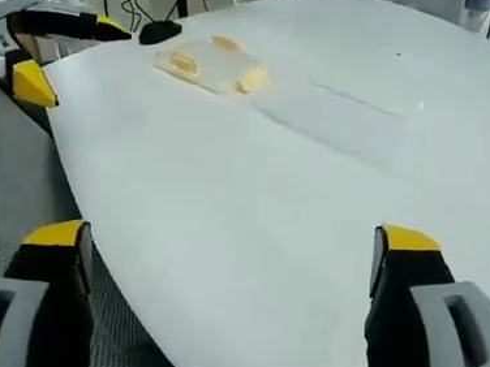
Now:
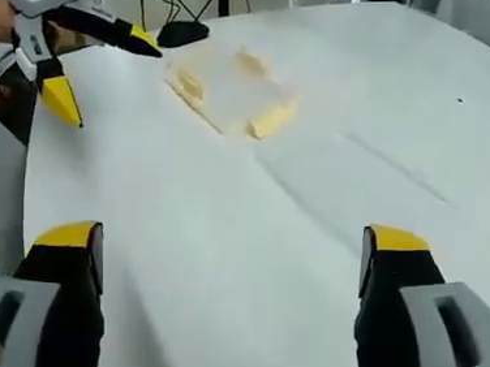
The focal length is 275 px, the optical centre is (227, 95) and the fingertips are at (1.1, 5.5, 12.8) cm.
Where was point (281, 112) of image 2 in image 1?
[260, 73]
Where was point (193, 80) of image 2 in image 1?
[186, 58]
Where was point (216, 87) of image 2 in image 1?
[205, 61]
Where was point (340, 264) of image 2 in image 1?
[339, 168]
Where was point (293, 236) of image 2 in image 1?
[297, 151]
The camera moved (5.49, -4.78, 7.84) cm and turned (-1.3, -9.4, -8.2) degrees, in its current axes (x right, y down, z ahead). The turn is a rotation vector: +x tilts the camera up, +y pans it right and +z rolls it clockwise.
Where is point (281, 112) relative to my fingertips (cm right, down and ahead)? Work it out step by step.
Same point in image 1: (260, 73)
Lens distortion: small
Without the rotation = (260, 73) rotated by (1.3, 9.4, 8.2) degrees = (310, 74)
Shift in y = 74 − 112 = -38 px
Pixels from centre = 74 − 95 = -21 px
Depth = (focal length × move down − pixels from centre × move ahead) ÷ shift = (275 × (-4.78) − (-21) × 7.84) ÷ (-38) = (-1314.5 − (-164.64)) ÷ (-38) = -1149.86 ÷ (-38) = 30.3 cm
Right of the camera = (x − centre x) × depth ÷ focal length = (281 − 227) × 30.3 ÷ 275 = 5.9 cm
Down from the camera = (y − centre y) × depth ÷ focal length = (112 − 95) × 30.3 ÷ 275 = 1.9 cm
From the fingertips = (right, down, depth) − fingertips = (5.9, 1.9, 30.3) − (1.1, 5.5, 12.8) = (4.8, -3.6, 17.5) cm
Between the fingers? no
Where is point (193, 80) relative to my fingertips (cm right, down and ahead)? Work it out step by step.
Same point in image 1: (186, 58)
Lens distortion: small
Without the rotation = (186, 58) rotated by (1.3, 9.4, 8.2) degrees = (237, 50)
Shift in x = 237 − 193 = 44 px
Pixels from centre = 237 − 227 = 10 px
Depth = (focal length × move right − pixels from centre × move ahead) ÷ shift = (275 × 5.49 − 10 × 7.84) ÷ 44 = (1509.75 − 78.4) ÷ 44 = 1431.35 ÷ 44 = 32.5 cm
Right of the camera ≈ -4.1 cm
Down from the camera ≈ -1.9 cm
From the fingertips = (right, down, depth) − fingertips = (-4.1, -1.9, 32.5) − (1.1, 5.5, 12.8) = (-5.2, -7.4, 19.7) cm
Between the fingers? no
